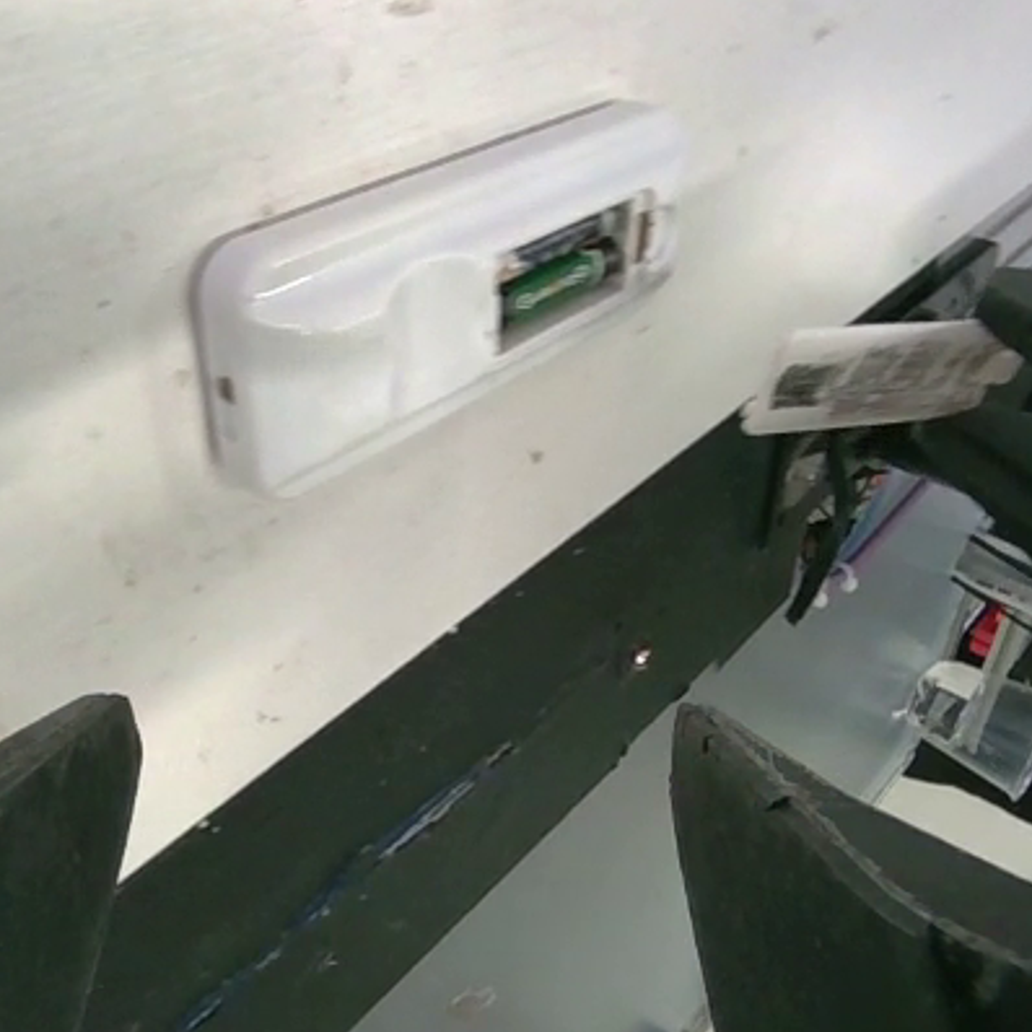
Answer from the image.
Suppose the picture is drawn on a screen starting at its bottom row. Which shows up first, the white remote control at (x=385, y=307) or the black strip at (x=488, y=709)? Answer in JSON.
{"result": "the black strip"}

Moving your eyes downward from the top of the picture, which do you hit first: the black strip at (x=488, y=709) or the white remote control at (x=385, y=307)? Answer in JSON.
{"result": "the white remote control"}

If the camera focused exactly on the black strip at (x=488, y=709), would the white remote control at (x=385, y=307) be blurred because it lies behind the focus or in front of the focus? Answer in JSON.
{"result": "in front of the focus"}

